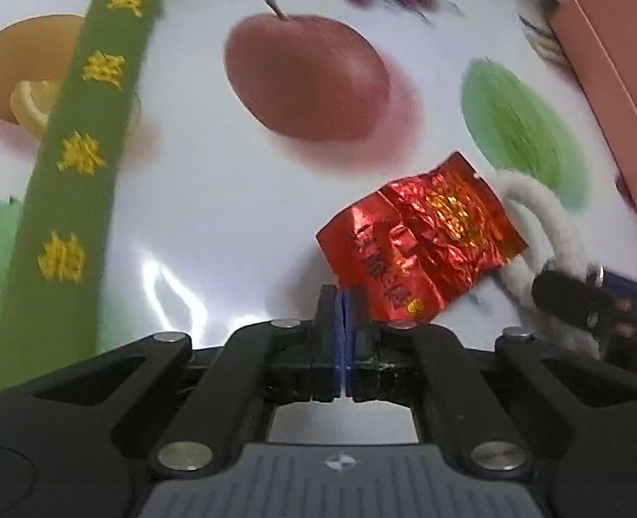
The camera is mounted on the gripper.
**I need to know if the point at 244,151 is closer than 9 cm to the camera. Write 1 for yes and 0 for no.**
0

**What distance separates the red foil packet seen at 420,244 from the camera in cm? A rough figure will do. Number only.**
18

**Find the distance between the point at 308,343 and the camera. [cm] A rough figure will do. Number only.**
11

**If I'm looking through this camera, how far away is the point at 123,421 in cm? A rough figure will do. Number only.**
7

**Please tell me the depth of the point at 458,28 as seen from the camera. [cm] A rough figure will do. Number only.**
30

